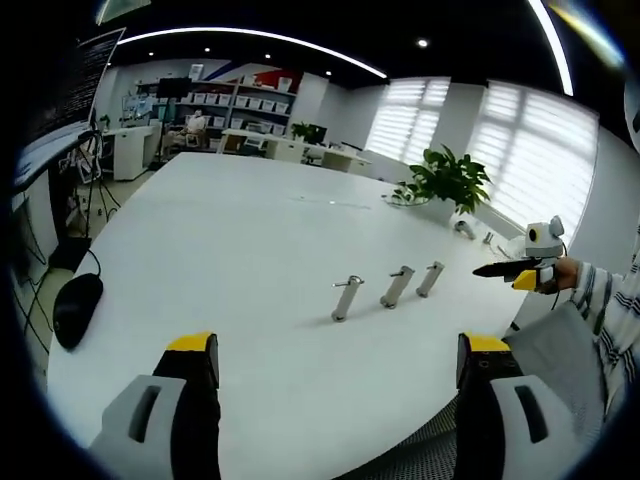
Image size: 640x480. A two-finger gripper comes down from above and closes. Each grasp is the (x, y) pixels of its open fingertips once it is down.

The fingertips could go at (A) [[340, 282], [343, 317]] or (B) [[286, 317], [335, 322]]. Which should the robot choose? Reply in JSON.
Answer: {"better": "A", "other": "misses"}

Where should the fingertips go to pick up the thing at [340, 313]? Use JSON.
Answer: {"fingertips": [[341, 287], [350, 310]]}

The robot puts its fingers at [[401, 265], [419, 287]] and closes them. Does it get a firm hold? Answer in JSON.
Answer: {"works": false, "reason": "misses"}

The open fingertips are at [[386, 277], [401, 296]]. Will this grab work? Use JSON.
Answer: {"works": true}

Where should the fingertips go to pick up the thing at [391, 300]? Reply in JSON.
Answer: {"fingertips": [[388, 275], [407, 298]]}

